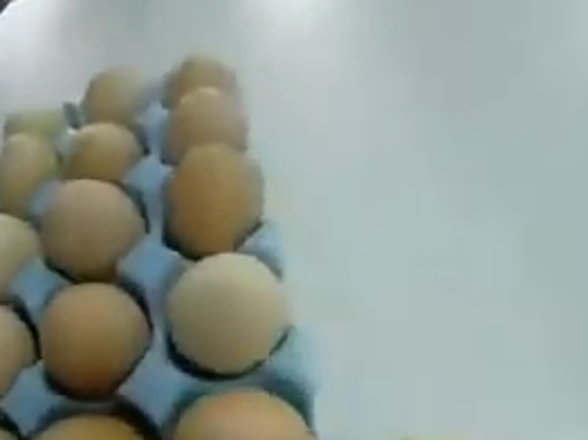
- If you nudge a selection box from the tan egg at (93, 322) to the pale egg at (227, 306) on this image using arrow keys, do you press right or left?
= right
- If the pale egg at (227, 306) got shoved toward the tan egg at (93, 322), would it move to the right from the camera's view?
= no
